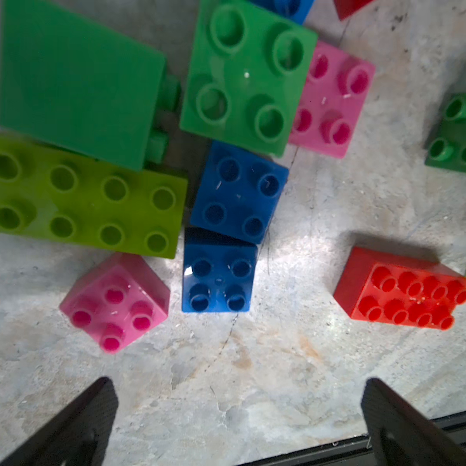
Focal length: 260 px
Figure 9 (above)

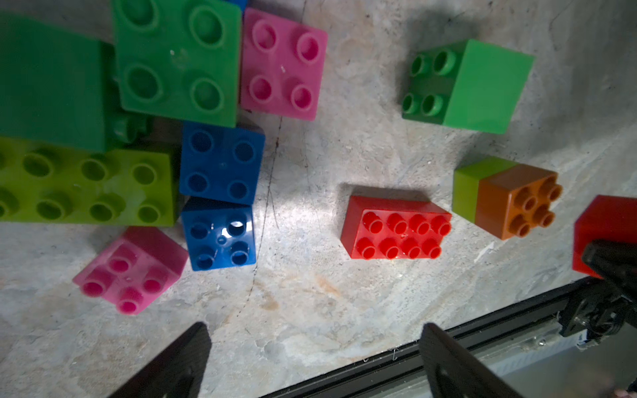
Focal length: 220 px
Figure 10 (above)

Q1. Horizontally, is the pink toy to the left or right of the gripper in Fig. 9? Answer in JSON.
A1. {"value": "right"}

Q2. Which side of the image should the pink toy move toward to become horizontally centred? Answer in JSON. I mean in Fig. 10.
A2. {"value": "right"}

